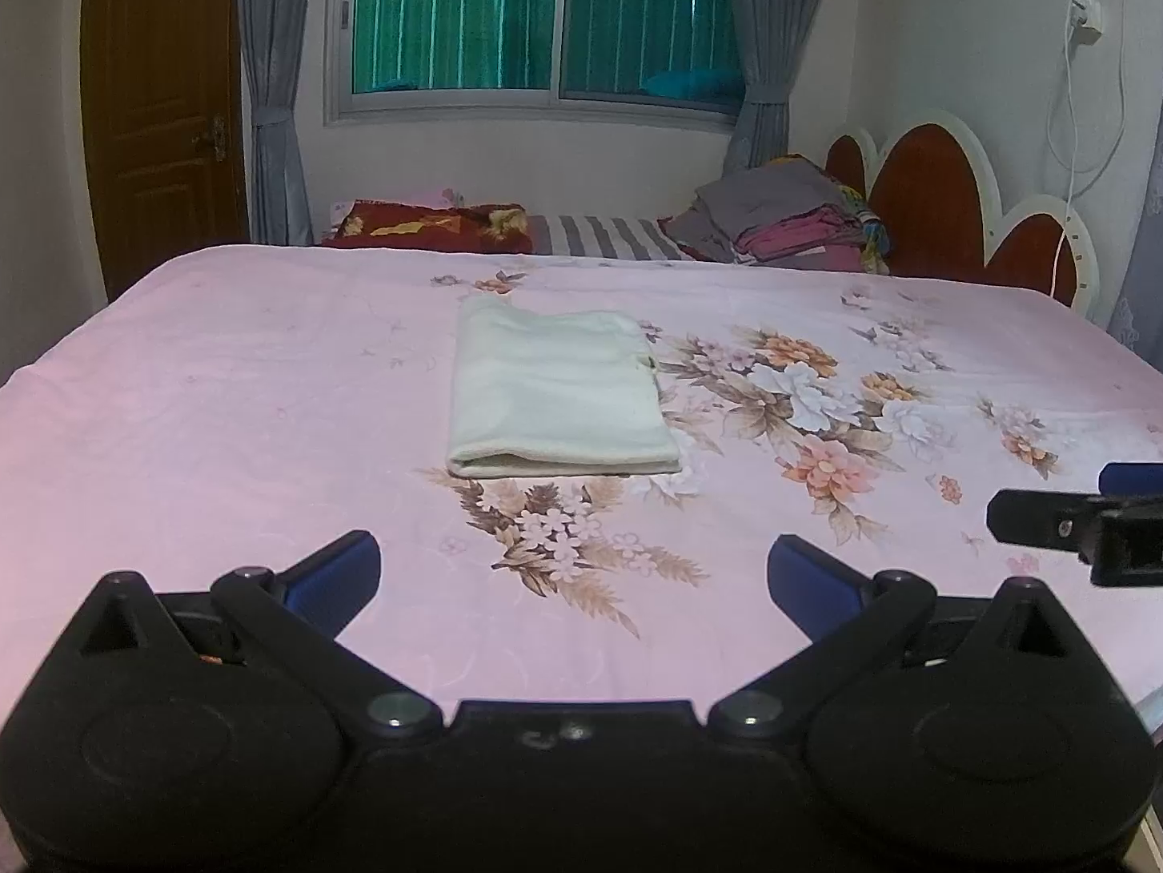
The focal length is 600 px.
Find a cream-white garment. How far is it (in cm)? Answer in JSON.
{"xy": [555, 394], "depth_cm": 49.3}
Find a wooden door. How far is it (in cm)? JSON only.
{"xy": [163, 94], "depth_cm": 169.1}
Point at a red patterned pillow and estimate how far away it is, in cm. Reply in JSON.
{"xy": [431, 226], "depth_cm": 161.1}
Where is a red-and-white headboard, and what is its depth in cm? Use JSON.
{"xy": [936, 198], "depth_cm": 151.3}
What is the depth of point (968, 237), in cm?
140.0
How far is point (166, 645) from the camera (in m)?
0.06
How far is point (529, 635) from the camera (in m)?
0.32
